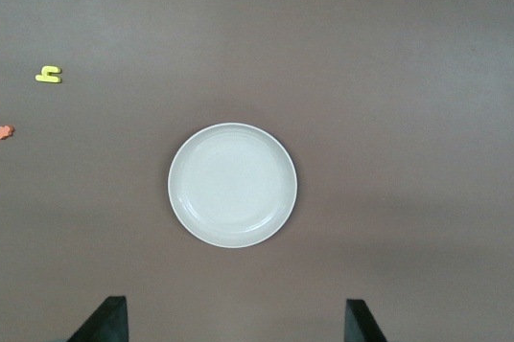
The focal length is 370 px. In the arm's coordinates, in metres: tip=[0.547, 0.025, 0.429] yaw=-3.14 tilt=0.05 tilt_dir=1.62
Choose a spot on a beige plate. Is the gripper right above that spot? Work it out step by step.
Beige plate: at (232, 186)
Going straight down, the gripper lands at: (253, 164)
Offset right in the picture ≈ -0.034 m
Offset up in the picture ≈ -0.036 m
Picture right, in the arm's axes = (cos(yaw), sin(yaw)) = (cos(-3.14), sin(-3.14)) = (-1.000, -0.002)
Picture up, in the arm's axes = (-sin(yaw), cos(yaw)) = (0.002, -1.000)
Move = offset right × picture right + offset up × picture up = -0.034 × (-1.000, -0.002) + (-0.036) × (0.002, -1.000) = (0.034, 0.036) m
New position = tip + move = (0.547, 0.025) + (0.034, 0.036) = (0.581, 0.061) m
Length of the move = √(0.034² + 0.036²) = 0.050 m
Lined up (within 0.02 m)? 0.050 ≥ 0.02, so no
